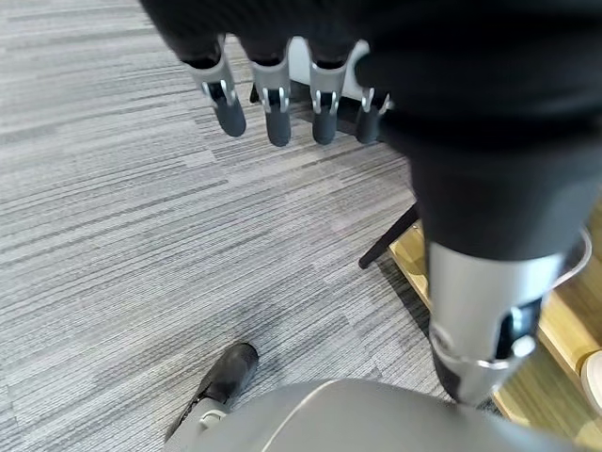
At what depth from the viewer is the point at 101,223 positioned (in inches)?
23.73

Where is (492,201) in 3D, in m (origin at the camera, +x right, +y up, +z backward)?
(0.033, 0.007, -0.052)

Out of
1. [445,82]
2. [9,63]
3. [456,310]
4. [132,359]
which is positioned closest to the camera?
[445,82]

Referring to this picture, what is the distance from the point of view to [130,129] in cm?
71.2

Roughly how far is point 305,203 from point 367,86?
0.69 meters

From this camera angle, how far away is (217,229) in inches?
25.71

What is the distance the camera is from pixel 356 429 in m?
0.10

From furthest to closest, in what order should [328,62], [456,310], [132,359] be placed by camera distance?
1. [132,359]
2. [328,62]
3. [456,310]

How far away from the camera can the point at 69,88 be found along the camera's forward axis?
722 millimetres

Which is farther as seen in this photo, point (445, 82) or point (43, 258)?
point (43, 258)

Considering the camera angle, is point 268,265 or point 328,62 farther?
point 268,265

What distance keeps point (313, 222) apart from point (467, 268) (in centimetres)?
66.6

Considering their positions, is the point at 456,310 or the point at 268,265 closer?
the point at 456,310

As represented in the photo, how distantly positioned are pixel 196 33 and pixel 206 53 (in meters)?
0.02

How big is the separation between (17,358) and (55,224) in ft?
0.82

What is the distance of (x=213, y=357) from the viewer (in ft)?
1.80

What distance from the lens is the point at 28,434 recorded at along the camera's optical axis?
452 millimetres

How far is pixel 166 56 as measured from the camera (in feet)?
2.82

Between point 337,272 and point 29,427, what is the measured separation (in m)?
0.60

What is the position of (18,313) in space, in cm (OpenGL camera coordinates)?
(-50.5, -12.3, -51.2)

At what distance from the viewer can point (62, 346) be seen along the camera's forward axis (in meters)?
0.51

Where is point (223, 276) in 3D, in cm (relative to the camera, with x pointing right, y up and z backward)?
(-17.5, -7.0, -61.3)

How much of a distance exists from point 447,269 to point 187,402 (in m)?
0.57
